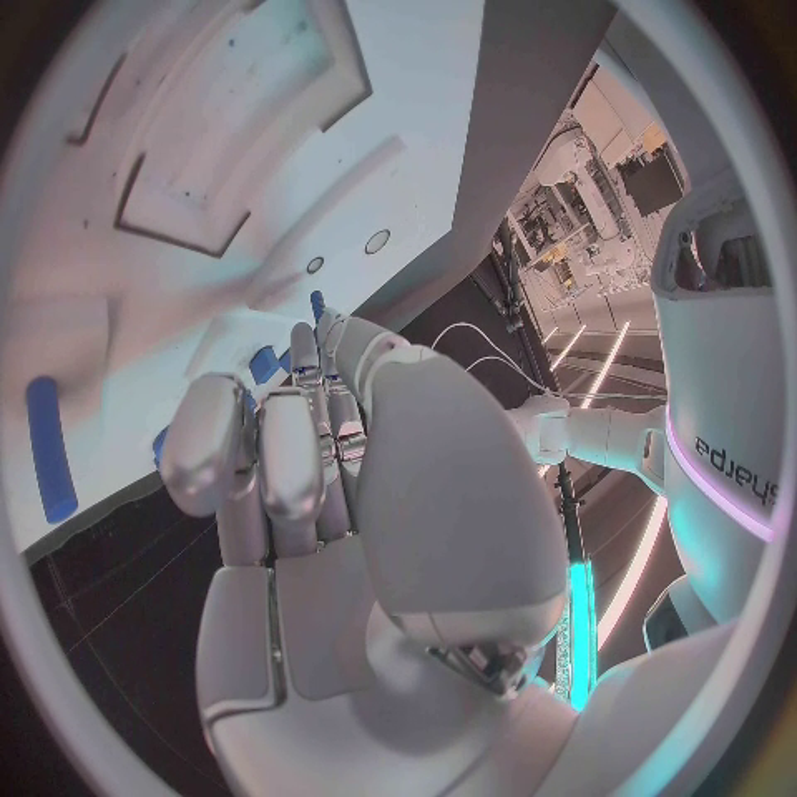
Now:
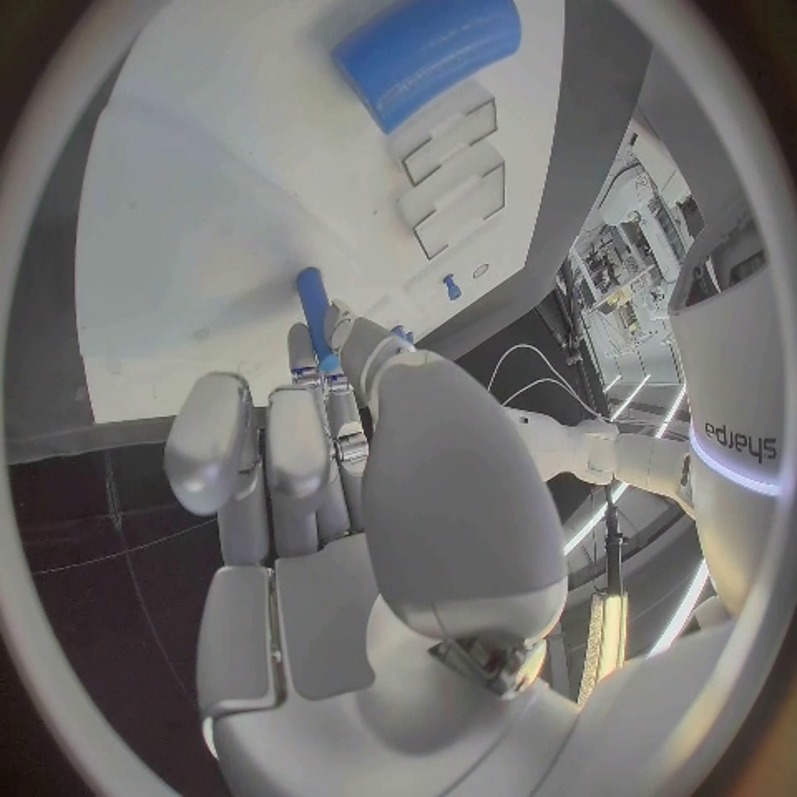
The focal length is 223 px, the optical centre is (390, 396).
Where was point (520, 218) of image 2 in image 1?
[436, 151]
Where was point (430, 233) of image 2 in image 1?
[186, 211]
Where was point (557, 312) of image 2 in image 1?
[494, 277]
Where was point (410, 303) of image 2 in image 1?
[267, 318]
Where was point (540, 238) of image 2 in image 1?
[472, 188]
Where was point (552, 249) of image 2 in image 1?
[488, 206]
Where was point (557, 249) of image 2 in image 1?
[495, 206]
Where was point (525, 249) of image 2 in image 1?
[451, 206]
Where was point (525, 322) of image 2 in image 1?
[459, 292]
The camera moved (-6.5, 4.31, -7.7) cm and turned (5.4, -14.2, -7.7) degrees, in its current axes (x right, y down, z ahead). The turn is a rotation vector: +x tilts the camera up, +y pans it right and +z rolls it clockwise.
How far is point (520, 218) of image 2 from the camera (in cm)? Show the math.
Match in image 1: (436, 151)
Lens distortion: too large to triangulate
Depth by eye: about 17.9 cm
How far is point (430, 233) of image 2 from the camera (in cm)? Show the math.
Match in image 1: (186, 211)
Lens distortion: too large to triangulate
Depth by eye: about 13.0 cm
